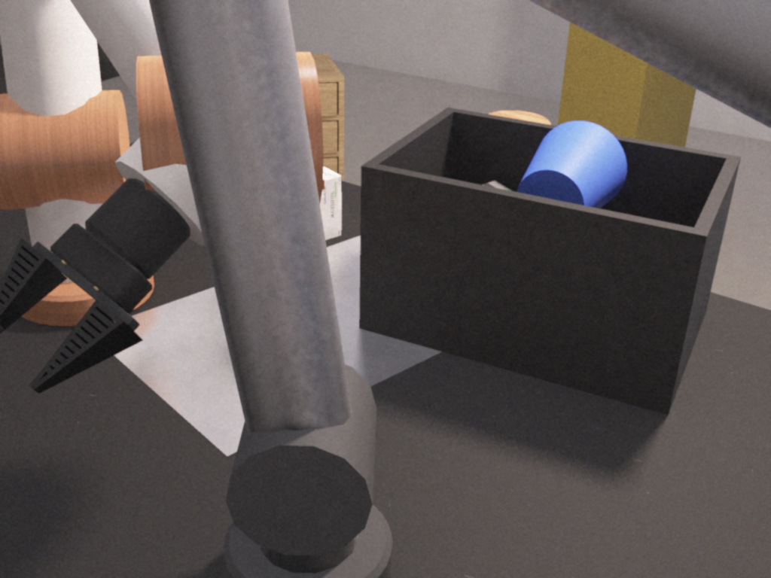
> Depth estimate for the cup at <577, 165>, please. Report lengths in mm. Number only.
804
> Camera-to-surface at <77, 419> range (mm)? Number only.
751
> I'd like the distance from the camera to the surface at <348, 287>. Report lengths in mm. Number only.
962
